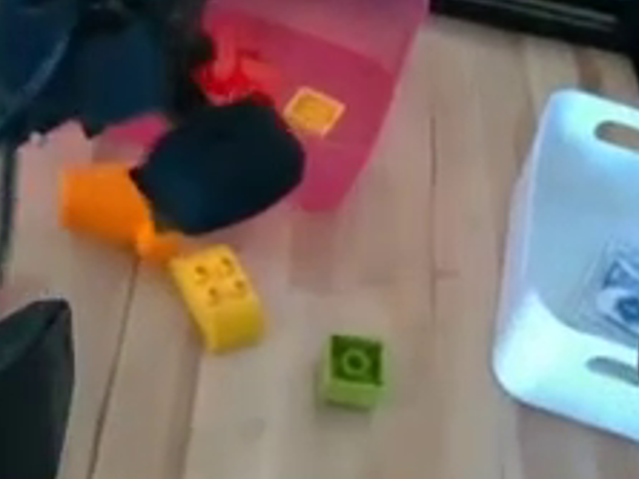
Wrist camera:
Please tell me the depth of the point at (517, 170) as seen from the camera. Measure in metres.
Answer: 0.658 metres
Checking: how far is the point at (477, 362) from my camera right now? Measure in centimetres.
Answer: 54.5 centimetres
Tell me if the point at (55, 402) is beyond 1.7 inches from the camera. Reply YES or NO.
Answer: YES
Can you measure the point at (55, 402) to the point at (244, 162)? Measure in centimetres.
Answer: 29.1 centimetres
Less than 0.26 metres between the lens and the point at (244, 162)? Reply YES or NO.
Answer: NO
